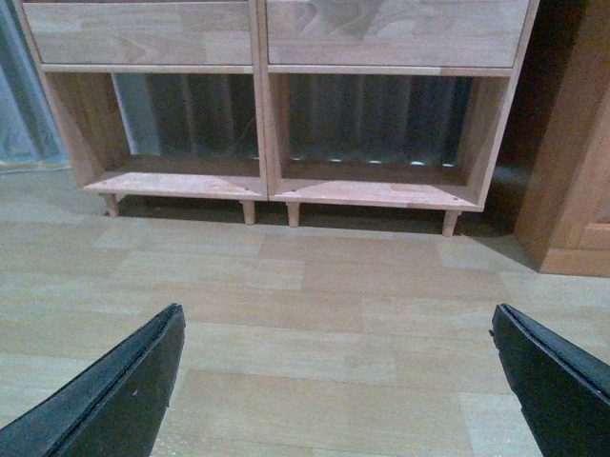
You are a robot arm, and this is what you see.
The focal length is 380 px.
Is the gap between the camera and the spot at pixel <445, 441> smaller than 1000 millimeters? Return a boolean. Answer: true
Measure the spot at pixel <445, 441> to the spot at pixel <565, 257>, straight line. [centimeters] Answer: About 58.6 centimeters, straight-line.
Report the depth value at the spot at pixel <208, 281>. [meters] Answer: 0.972 meters from the camera.
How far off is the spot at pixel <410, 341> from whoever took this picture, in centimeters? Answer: It's 79.7 centimeters away.
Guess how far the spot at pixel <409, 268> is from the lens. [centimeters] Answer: 100.6 centimeters.
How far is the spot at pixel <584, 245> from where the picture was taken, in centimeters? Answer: Close to 90.5 centimeters.
